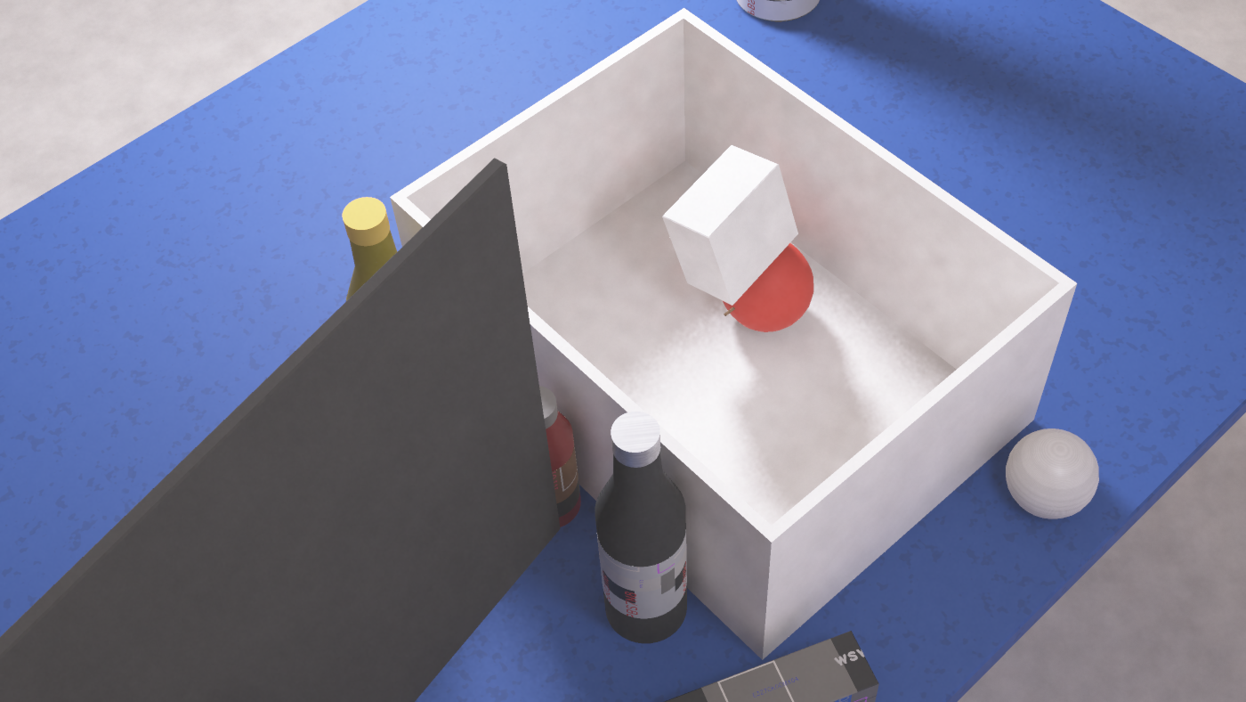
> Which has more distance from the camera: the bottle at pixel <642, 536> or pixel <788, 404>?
Pixel <788, 404>.
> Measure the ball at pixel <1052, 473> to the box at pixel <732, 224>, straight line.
29.4cm.
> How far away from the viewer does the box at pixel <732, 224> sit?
112.7cm.
